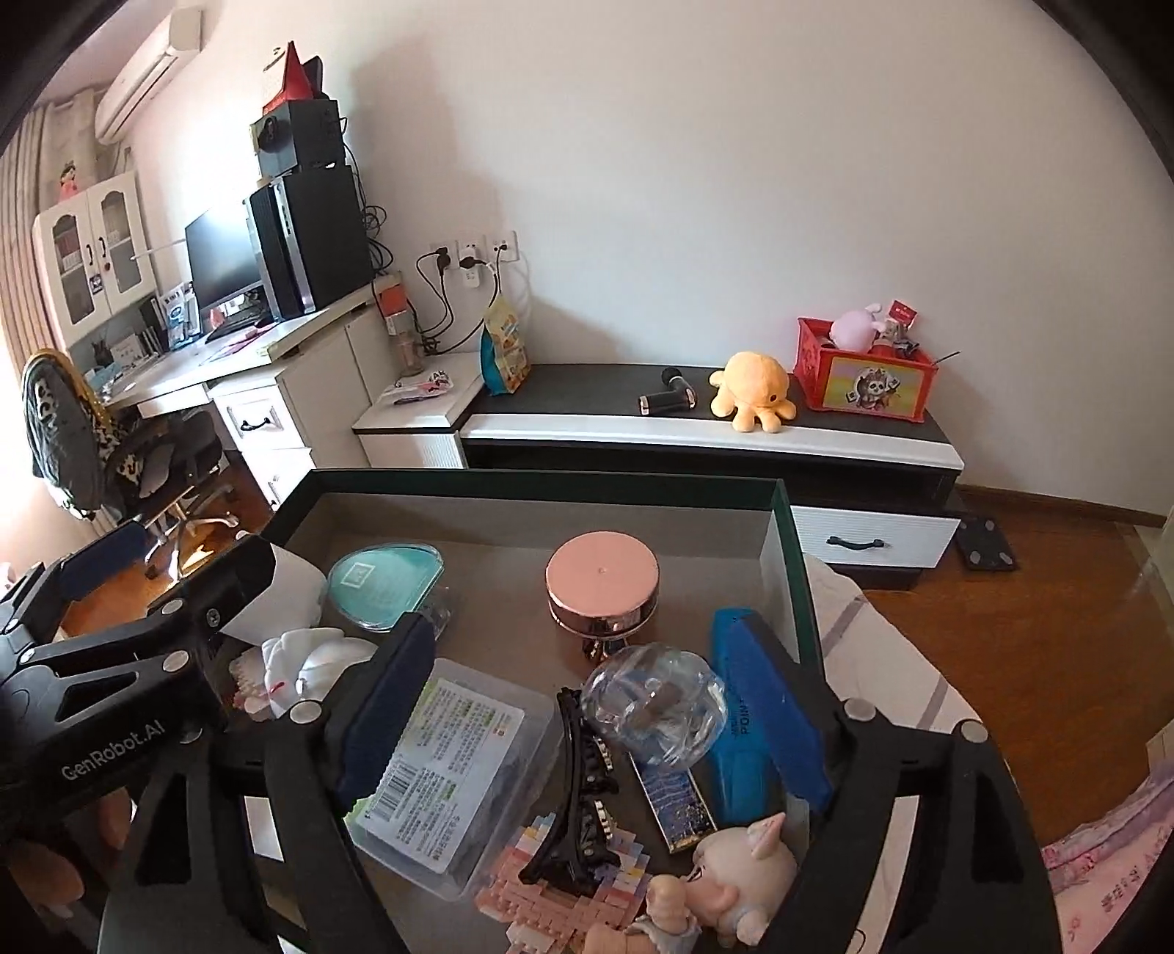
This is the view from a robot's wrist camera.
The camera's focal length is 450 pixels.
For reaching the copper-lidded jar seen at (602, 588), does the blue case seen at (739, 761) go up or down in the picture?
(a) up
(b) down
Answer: (a)
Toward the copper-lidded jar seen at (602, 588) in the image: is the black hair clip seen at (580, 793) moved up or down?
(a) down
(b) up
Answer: (b)
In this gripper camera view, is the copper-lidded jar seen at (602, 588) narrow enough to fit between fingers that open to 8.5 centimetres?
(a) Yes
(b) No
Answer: (a)
